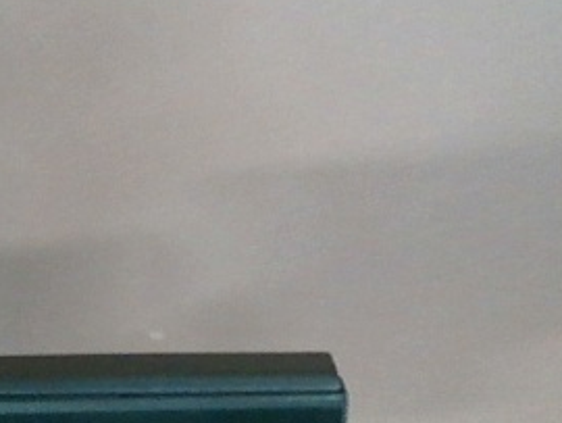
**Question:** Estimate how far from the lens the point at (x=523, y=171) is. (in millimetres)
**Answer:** ~235 mm

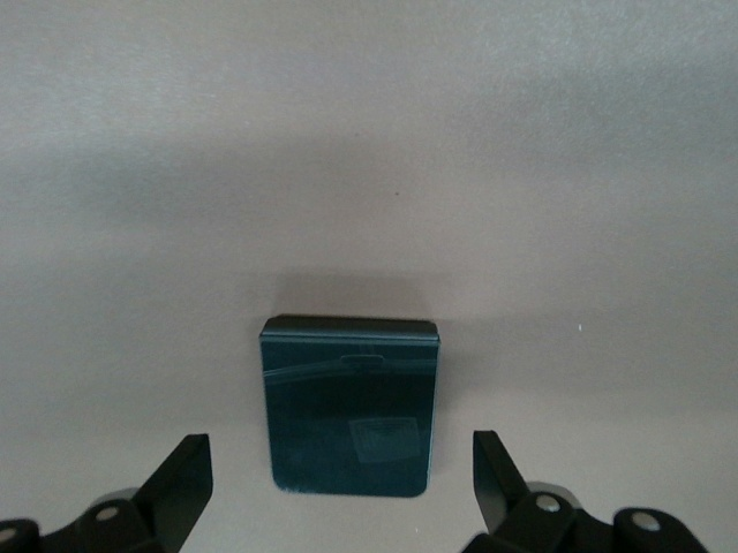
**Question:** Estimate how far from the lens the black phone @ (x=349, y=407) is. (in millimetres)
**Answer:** ~180 mm

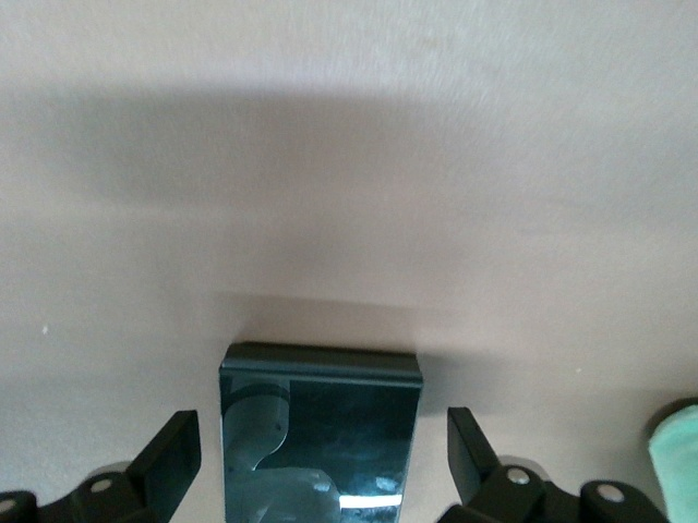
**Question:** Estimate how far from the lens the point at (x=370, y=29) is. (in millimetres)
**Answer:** ~117 mm

